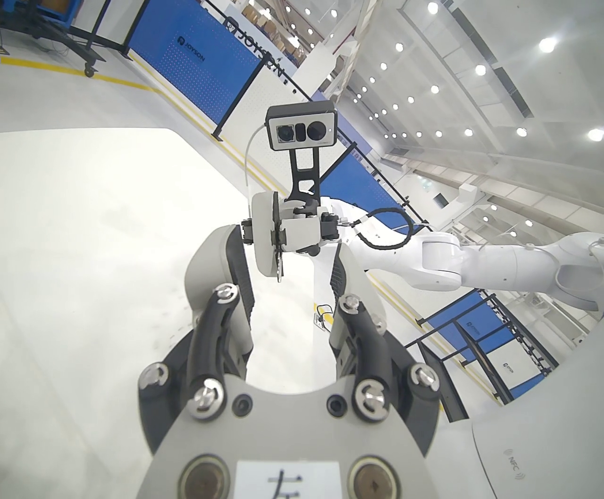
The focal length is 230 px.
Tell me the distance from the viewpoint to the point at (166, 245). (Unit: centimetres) 34.8
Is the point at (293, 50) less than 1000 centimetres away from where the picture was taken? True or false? True.
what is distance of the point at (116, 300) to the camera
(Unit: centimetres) 24.6
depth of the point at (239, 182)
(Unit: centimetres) 262.4
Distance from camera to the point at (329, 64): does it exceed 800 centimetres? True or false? False.
